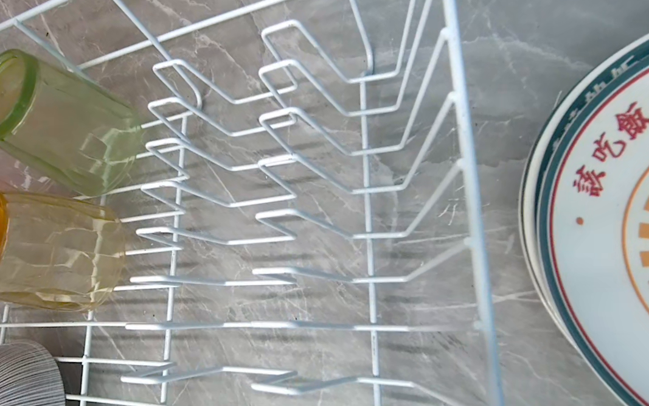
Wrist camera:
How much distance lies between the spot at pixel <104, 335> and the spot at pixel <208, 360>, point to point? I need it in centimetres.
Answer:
10.7 cm
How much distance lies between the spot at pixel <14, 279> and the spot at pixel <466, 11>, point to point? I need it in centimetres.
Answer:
33.7 cm
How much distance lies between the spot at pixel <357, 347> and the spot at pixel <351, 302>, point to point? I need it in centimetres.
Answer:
2.6 cm
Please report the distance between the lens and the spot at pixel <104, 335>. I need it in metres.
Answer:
0.326 m
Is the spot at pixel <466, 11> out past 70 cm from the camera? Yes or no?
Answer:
no
